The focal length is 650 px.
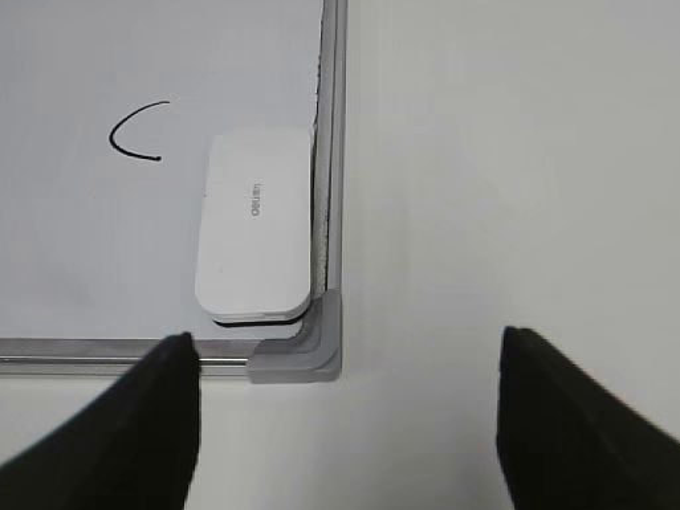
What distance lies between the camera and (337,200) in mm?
388

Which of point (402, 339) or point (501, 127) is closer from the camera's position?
point (402, 339)

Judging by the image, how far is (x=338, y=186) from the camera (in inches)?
15.58

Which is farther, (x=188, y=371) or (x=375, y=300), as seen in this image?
(x=375, y=300)

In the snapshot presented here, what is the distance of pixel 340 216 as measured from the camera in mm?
385

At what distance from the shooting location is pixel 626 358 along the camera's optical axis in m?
0.330

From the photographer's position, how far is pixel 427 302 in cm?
35.3

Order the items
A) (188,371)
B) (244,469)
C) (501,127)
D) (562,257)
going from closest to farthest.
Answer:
(188,371) → (244,469) → (562,257) → (501,127)

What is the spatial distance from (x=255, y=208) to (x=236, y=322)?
7.4 centimetres

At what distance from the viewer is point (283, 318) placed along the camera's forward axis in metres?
0.326

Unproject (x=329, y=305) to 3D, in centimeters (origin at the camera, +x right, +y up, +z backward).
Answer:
(-0.6, -2.6, -34.2)

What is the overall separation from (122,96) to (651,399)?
372 millimetres

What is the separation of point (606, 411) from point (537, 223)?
0.306 metres

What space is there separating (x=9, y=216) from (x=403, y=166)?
0.238 m

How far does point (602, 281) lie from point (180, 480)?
0.987ft

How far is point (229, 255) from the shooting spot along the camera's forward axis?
1.139ft

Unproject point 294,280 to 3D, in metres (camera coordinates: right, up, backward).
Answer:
(-0.023, -0.013, -0.334)

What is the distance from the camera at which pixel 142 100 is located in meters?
0.444

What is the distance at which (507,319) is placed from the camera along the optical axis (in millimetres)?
345

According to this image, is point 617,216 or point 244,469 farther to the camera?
point 617,216

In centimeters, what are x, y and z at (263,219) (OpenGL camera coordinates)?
(-4.3, 2.0, -36.4)

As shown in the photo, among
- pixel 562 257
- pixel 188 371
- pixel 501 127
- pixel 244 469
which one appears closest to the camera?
pixel 188 371

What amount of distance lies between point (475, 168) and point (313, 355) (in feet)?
0.543
